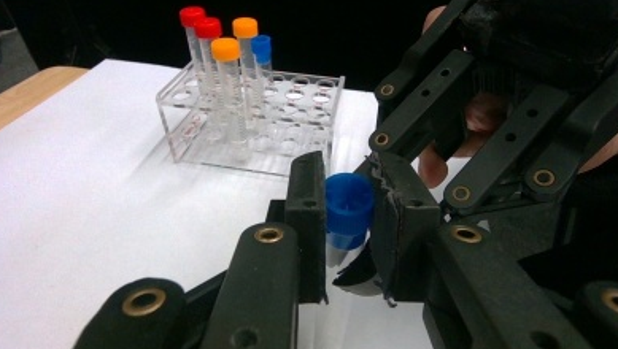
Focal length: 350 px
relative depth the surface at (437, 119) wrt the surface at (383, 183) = 4 centimetres.
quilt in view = False.
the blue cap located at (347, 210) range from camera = 10 centimetres.
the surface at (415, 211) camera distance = 7 centimetres.
